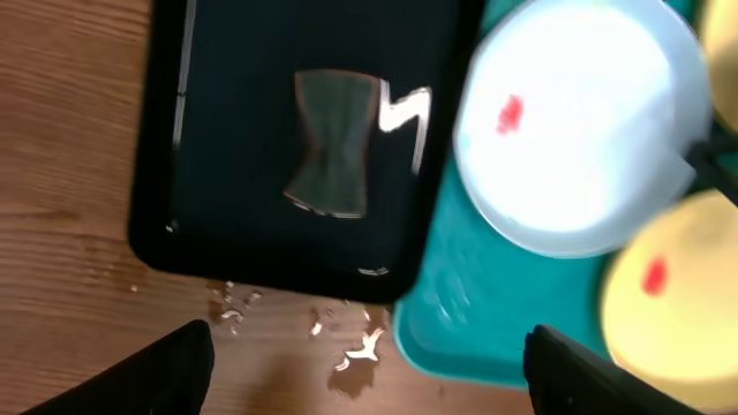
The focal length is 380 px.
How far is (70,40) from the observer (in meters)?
0.24

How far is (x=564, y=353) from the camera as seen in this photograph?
0.258 ft

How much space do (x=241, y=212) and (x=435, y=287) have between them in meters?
0.16

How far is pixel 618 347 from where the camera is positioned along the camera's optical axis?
313 millimetres

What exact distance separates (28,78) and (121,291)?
0.15m

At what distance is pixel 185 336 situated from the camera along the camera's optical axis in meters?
0.08

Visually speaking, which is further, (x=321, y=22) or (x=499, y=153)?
(x=499, y=153)

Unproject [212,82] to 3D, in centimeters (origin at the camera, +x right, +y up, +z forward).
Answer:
(-10.4, 8.3, 24.6)

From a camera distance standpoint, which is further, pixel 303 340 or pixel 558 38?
pixel 303 340

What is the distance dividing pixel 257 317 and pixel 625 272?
295 millimetres

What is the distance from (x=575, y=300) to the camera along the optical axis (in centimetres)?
31.0

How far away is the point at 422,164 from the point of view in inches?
10.66

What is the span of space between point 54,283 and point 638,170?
0.44 m

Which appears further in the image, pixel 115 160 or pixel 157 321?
pixel 157 321

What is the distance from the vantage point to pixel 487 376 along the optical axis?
1.008ft

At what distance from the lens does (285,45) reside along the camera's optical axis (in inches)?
9.69

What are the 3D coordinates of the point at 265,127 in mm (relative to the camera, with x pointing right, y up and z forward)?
(-72, 56, 256)

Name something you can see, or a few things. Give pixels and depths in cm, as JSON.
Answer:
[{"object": "wooden table", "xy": [69, 173], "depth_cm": 25.2}, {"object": "black tray", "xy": [231, 70], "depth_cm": 24.6}, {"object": "sponge", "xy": [332, 141], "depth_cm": 24.2}]
